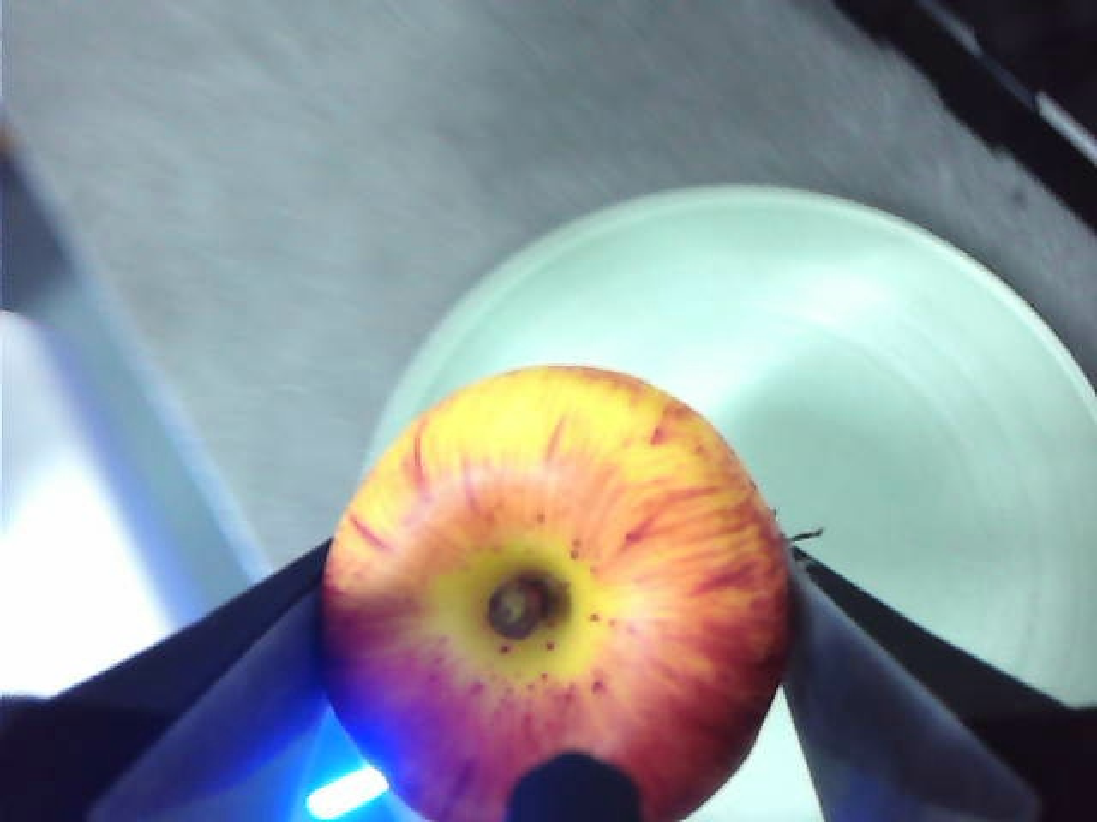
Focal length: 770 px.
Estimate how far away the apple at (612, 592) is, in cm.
10.6
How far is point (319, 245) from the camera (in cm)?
27.5
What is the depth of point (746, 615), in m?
0.099
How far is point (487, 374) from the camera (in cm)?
23.6
